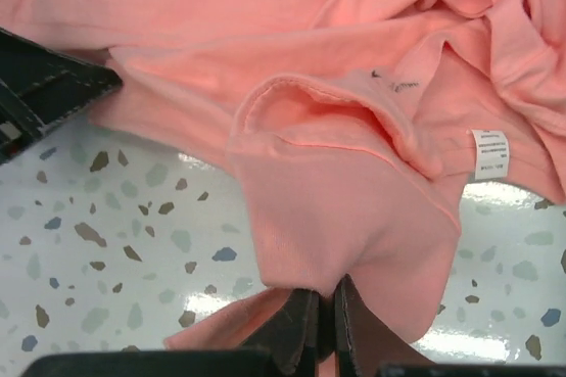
The white label at column 491, row 165 width? I need it in metres. Use a full sentence. -> The physical width of the white label at column 491, row 165 comes out to 0.023 metres.
Distance of the white label at column 491, row 165 from the lens? I need it in metres. Use a full sentence. -> Along the camera's viewing axis, the white label at column 491, row 165 is 0.285 metres out.
I'm curious how long the white label at column 491, row 165 is. I need it in metres. Use a full sentence. -> The physical length of the white label at column 491, row 165 comes to roughly 0.034 metres.
The pink cloth is how far from the camera? I need it in metres. Use a full sentence. -> The image puts the pink cloth at a depth of 0.205 metres.
